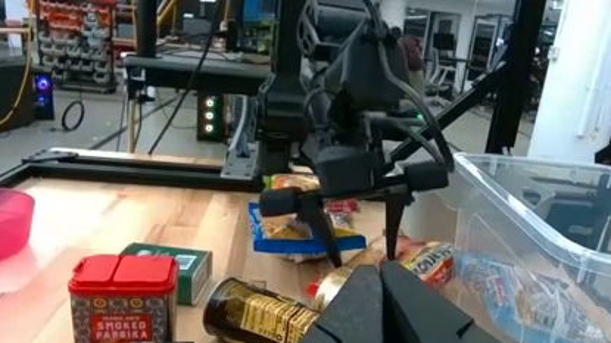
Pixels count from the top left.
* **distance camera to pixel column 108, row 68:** 441.9 centimeters.
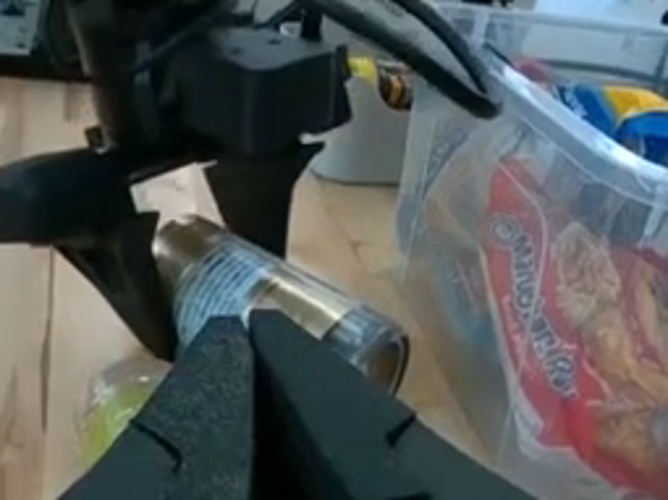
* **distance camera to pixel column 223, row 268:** 30.7 centimeters.
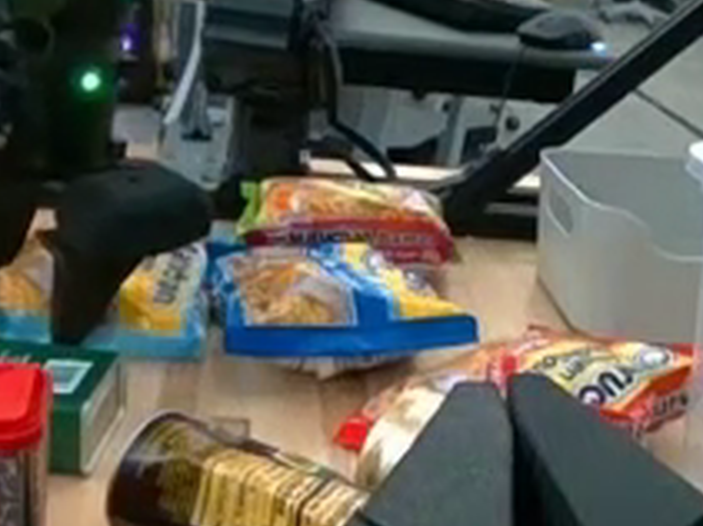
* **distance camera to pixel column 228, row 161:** 77.5 centimeters.
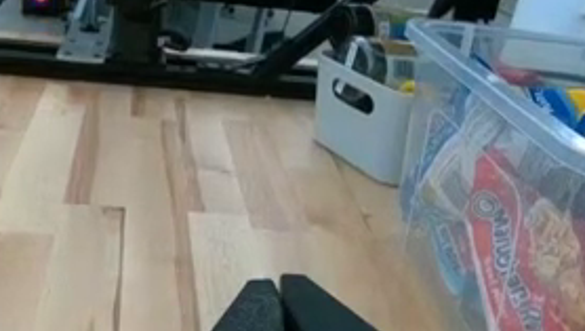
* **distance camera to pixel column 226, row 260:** 42.6 centimeters.
